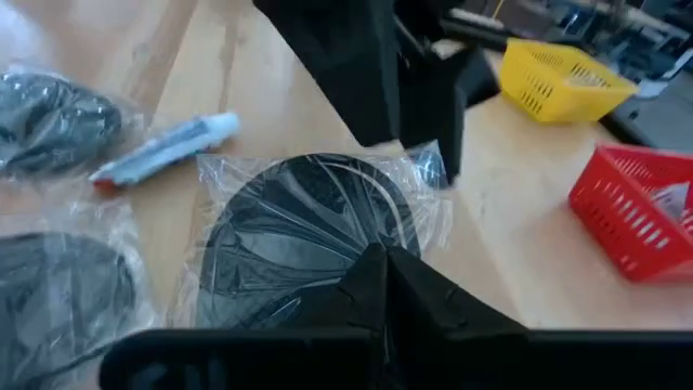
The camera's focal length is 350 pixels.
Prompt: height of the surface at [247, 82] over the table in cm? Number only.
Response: 0.0

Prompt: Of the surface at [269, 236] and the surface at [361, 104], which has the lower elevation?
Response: surface at [269, 236]

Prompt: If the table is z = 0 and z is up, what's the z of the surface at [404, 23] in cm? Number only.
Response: 11.6

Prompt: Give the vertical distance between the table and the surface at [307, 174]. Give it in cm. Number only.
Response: 8.3

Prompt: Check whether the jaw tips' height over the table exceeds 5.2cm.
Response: Yes.

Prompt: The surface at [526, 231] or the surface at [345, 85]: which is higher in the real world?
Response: surface at [345, 85]

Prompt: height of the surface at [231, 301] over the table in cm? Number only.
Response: 6.1

